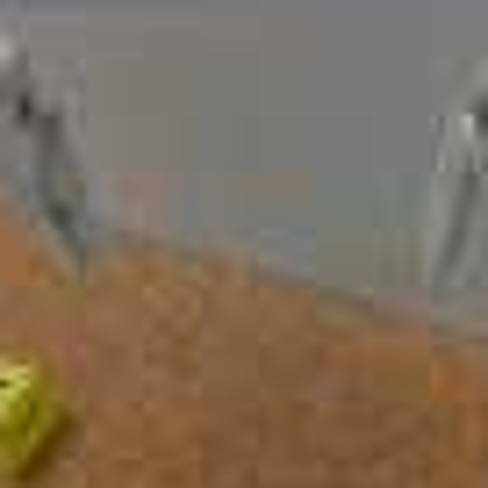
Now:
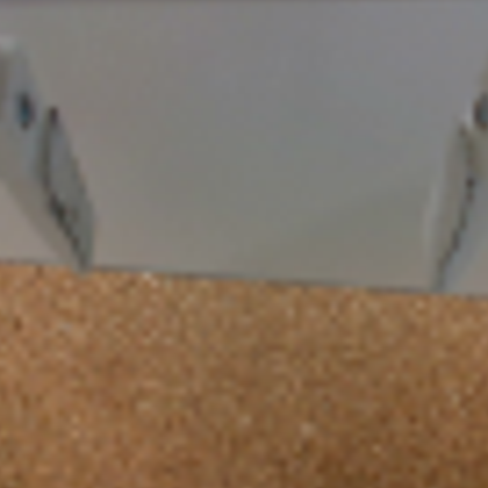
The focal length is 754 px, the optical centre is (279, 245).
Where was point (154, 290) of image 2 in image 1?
[236, 281]
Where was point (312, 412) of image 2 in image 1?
[340, 418]
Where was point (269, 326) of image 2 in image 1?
[325, 334]
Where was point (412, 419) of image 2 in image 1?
[429, 447]
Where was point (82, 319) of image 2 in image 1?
[170, 292]
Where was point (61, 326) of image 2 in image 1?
[152, 294]
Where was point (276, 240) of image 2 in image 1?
[351, 258]
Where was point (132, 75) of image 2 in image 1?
[254, 91]
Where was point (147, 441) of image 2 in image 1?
[194, 408]
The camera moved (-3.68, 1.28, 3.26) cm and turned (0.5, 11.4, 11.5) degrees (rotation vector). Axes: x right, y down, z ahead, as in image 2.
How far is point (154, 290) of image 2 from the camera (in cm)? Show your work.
Match in image 1: (236, 281)
Lens distortion: small
With the camera's turn undone = (236, 281) rotated by (-0.5, -11.4, -11.5) degrees = (92, 312)
Parallax in x = 92 - 154 = -62 px
Pixels from centre = 92 - 279 = -187 px
Depth = (focal length * move right - pixels from centre * move ahead) / parallax = (754 * (-3.68) - (-187) * 3.26) / (-62) = (-2774.72 - (-609.62)) / (-62) = -2165.1 / (-62) = 34.9 cm
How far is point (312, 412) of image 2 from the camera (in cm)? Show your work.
Match in image 1: (340, 418)
Lens distortion: small
With the camera's turn undone = (340, 418) rotated by (-0.5, -11.4, -11.5) degrees = (225, 424)
Parallax in x = 225 - 312 = -87 px
Pixels from centre = 225 - 279 = -54 px
Depth = (focal length * move right - pixels from centre * move ahead) / parallax = (754 * (-3.68) - (-54) * 3.26) / (-87) = (-2774.72 - (-176.04)) / (-87) = -2598.68 / (-87) = 29.9 cm
